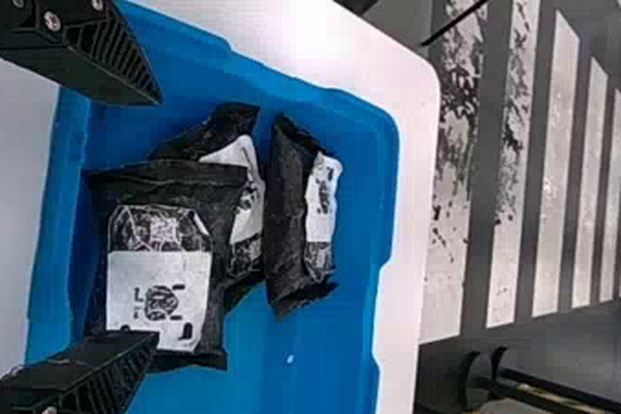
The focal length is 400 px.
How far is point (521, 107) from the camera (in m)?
2.520
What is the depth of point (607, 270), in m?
4.215
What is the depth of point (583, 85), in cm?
335.4
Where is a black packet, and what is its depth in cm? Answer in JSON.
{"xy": [165, 200], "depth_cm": 23.3}
